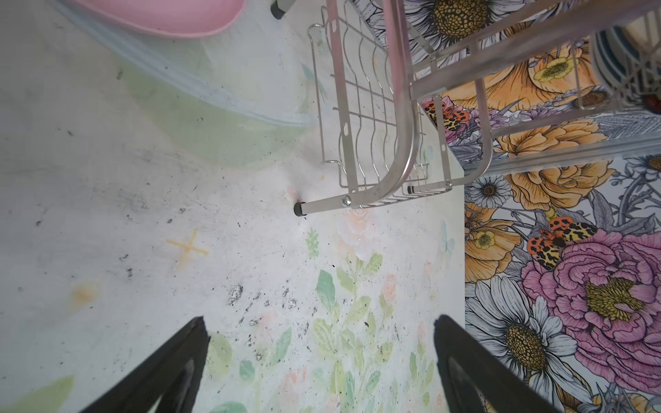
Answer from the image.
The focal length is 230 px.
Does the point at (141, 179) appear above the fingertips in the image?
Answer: yes
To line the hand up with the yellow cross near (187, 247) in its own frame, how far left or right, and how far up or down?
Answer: 4.3in left / 1.3in down
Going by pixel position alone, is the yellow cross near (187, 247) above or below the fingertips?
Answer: above
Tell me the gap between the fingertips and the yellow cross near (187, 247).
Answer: approx 5.9in
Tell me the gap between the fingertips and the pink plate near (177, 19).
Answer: approx 10.2in
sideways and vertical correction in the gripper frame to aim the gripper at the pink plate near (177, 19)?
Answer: 4.9in left / 5.0in up
